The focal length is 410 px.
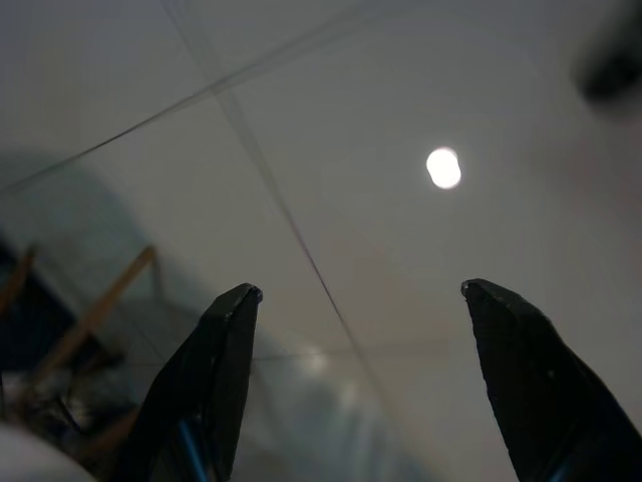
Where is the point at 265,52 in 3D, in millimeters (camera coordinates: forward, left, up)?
(588, 87, 271)

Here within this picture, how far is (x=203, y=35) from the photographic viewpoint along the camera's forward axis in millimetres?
610

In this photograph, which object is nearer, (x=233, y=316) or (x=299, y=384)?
(x=233, y=316)

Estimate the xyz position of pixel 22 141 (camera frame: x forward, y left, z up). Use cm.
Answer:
(83.3, 62.5, 20.3)

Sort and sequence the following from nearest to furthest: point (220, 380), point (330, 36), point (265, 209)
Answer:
1. point (220, 380)
2. point (330, 36)
3. point (265, 209)

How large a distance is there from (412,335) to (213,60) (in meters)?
0.607

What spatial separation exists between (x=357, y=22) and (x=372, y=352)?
2.029ft

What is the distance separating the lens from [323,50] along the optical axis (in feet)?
1.839

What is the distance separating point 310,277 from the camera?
80.7cm

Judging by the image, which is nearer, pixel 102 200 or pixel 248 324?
pixel 248 324

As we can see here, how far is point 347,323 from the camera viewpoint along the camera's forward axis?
839mm

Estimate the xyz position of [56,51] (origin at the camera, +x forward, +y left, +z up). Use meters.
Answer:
(0.798, 0.531, 0.371)

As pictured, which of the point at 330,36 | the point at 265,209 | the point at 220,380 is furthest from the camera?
the point at 265,209

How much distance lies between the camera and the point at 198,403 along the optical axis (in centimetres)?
6.7

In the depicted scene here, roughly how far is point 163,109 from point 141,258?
1.065 feet

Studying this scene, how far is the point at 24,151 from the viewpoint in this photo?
33.03 inches

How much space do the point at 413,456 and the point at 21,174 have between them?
3.643 ft

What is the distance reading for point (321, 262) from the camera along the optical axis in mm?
785

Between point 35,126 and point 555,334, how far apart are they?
1.005 meters

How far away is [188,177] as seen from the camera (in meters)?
0.770

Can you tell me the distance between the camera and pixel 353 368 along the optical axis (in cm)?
89.6

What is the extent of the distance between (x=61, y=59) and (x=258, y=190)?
48.3 cm

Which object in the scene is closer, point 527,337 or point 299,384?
point 527,337
